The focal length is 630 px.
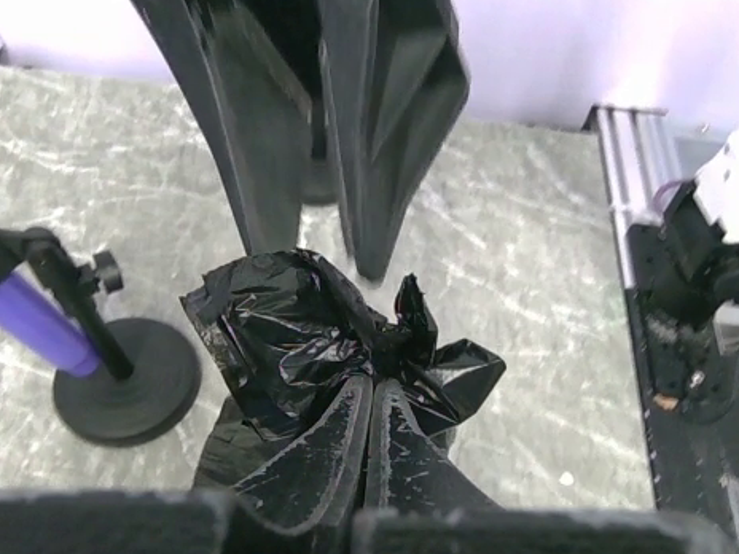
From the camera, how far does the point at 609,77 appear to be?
738mm

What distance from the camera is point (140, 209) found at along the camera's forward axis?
0.637m

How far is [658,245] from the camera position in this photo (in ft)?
2.064

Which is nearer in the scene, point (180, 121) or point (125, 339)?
point (125, 339)

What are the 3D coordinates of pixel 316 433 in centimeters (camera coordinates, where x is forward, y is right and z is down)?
(10.4, -0.9, 2.7)

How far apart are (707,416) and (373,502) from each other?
54.7cm

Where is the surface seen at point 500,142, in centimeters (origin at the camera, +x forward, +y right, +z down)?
(72.5, 15.2, -15.5)

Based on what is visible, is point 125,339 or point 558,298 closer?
point 125,339

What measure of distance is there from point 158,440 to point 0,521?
0.503 m

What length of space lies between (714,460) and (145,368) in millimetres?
485

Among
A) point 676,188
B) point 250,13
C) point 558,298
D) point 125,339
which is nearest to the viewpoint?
point 250,13

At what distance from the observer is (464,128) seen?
0.735 m

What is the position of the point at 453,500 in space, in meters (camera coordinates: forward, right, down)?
(0.076, 0.010, 0.028)

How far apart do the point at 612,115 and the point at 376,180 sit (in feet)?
2.223

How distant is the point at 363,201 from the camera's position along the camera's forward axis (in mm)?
174

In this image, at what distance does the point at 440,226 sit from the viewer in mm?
646

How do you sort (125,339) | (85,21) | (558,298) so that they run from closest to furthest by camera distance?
(125,339) < (558,298) < (85,21)

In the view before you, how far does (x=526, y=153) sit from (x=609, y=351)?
261 millimetres

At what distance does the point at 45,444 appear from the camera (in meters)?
0.493

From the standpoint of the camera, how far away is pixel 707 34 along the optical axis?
68.1 cm

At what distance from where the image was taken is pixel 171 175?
26.26 inches

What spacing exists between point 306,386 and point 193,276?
0.475 metres

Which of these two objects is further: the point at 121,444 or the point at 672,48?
the point at 672,48
